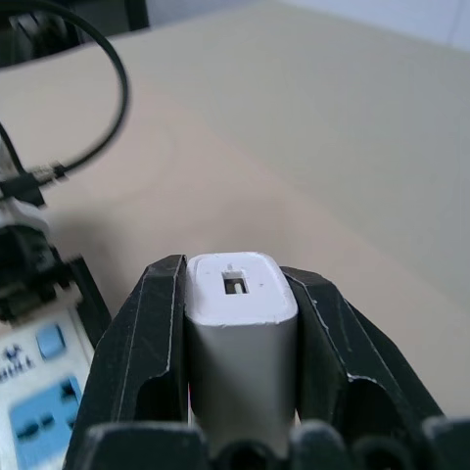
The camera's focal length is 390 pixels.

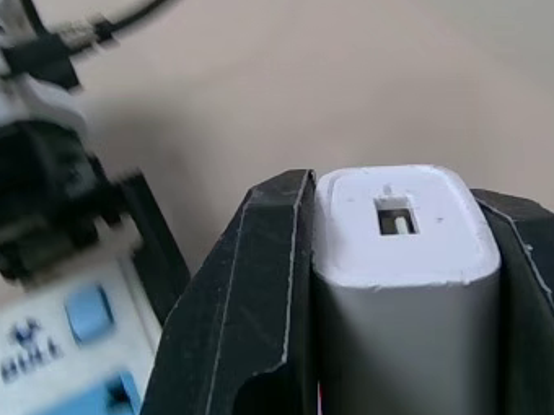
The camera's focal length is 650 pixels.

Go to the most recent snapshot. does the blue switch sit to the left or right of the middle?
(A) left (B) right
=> (A)
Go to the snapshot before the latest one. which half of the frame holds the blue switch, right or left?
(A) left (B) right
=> (A)
